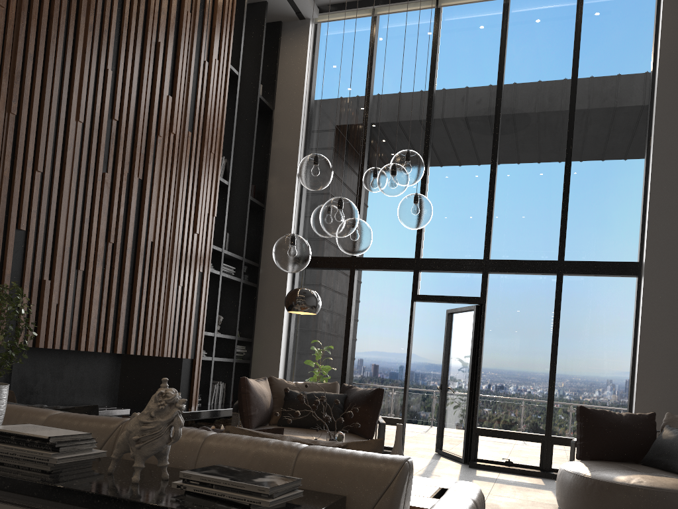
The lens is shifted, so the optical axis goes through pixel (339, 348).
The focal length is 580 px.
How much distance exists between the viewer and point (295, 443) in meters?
1.79

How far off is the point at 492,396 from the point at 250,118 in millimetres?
4722

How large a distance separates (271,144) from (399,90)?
73.1 inches

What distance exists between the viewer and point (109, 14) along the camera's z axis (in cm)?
484

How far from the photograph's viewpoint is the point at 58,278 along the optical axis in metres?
4.49

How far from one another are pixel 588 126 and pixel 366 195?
111 inches

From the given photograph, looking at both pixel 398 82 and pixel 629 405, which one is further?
pixel 398 82

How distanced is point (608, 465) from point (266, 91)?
21.0ft

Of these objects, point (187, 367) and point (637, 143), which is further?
point (637, 143)

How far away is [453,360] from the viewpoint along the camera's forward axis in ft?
25.4

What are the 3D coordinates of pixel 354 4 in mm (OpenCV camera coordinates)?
(209, -4605, 7766)

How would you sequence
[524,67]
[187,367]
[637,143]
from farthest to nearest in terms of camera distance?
[524,67], [637,143], [187,367]

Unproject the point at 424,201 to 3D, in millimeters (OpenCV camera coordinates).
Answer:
(556, -965, 3789)

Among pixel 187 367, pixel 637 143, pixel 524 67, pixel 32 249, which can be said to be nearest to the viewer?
pixel 32 249

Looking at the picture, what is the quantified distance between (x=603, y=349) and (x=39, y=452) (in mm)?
6404

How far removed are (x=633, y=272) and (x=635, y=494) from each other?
317 centimetres

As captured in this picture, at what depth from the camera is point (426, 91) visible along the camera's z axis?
7575mm

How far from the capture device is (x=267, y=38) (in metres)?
8.06

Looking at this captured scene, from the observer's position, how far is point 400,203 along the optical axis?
3849mm

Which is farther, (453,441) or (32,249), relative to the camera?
(453,441)

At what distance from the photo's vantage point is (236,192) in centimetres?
757

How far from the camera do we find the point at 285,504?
146 centimetres

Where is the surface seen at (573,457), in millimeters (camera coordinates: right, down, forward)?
(2199, 1020, 5446)
